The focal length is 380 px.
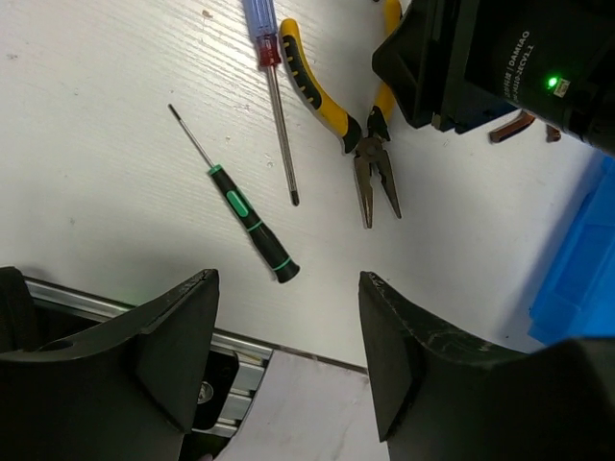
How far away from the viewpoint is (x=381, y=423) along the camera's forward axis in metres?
0.105

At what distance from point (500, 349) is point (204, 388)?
267 millimetres

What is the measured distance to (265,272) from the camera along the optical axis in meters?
0.293

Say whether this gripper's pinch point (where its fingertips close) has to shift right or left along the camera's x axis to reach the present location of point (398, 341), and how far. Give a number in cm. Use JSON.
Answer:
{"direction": "right", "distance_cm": 2.7}

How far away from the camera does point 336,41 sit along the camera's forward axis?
264 millimetres

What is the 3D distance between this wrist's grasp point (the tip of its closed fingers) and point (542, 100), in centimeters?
12.7

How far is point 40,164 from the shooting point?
0.244 metres

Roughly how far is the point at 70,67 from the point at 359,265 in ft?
0.802

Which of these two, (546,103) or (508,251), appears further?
(508,251)

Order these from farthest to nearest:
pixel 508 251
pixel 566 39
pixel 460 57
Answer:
pixel 508 251, pixel 460 57, pixel 566 39

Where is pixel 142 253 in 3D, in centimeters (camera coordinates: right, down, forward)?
(-11.3, 1.4, 27.0)

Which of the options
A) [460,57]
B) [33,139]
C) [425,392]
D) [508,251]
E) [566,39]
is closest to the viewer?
[425,392]

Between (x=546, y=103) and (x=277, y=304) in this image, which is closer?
(x=546, y=103)

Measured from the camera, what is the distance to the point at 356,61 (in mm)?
270

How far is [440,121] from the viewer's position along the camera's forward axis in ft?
0.663

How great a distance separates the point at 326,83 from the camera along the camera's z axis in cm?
26.9

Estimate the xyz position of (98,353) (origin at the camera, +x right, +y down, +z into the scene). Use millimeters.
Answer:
(-35, 21, 66)

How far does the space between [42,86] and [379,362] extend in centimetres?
25.8

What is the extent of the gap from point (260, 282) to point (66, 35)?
0.207m

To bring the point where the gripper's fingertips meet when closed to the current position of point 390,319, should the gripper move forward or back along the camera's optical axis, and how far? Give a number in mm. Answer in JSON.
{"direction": "back", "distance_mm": 56}

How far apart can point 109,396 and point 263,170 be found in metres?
0.221

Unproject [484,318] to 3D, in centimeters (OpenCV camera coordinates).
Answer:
(17.2, 7.8, 34.9)

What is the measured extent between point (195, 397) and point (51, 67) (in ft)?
0.746

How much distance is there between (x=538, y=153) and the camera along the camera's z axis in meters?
0.320

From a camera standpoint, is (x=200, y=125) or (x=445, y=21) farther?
(x=200, y=125)

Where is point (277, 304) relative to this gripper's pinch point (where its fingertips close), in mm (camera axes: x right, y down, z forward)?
(-13, 40, 152)

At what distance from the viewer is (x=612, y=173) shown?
0.310 m
